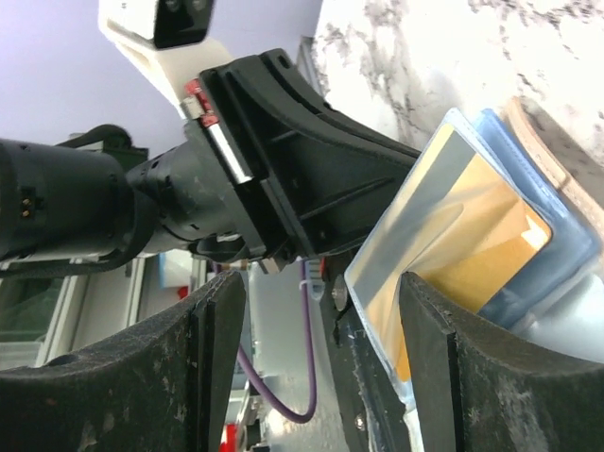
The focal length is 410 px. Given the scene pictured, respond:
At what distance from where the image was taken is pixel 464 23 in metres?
0.20

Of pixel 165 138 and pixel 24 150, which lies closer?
pixel 24 150

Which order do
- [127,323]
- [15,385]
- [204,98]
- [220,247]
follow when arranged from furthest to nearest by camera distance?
[127,323]
[220,247]
[204,98]
[15,385]

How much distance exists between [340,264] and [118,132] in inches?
7.71

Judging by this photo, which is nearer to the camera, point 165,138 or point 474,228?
point 474,228

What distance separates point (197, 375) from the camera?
10.0 cm

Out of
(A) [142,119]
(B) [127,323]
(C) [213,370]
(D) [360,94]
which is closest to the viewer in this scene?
(C) [213,370]

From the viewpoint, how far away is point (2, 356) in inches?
75.12

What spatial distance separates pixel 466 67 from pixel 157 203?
0.580ft

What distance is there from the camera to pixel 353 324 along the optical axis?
33.1 centimetres

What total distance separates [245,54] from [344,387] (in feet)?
1.49

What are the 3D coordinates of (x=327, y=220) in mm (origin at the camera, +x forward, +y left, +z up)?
(199, -13, 3)

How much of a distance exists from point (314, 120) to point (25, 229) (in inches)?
5.18

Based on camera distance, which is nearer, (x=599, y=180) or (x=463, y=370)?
(x=463, y=370)

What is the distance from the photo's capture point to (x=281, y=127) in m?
0.19

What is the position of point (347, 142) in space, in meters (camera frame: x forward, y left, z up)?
(0.180, -0.020, 0.037)

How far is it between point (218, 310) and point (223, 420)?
35mm

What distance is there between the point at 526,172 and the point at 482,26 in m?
0.11

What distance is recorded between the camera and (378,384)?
281 mm

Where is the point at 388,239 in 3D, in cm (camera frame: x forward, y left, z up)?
(15.1, -3.2, -0.5)

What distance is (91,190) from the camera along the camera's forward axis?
201 mm

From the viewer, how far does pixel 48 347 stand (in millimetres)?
1933

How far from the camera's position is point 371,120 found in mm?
317
